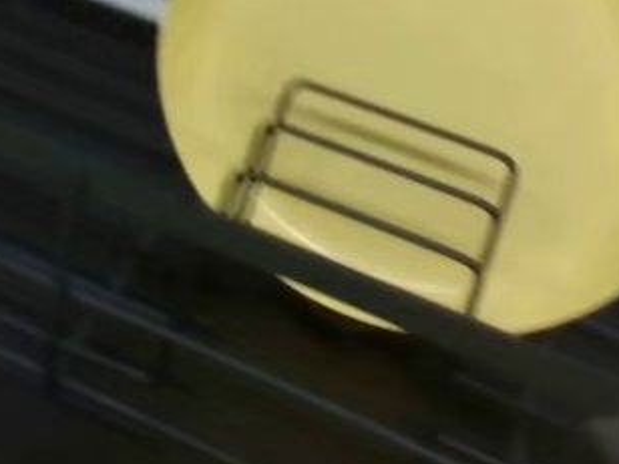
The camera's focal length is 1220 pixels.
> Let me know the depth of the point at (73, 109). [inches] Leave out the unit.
21
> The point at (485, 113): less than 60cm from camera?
Yes.
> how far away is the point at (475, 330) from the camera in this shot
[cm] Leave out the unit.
32
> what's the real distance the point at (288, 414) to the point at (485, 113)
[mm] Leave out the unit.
128
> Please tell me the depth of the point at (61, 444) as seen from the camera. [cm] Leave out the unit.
40
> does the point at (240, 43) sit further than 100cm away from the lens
No.
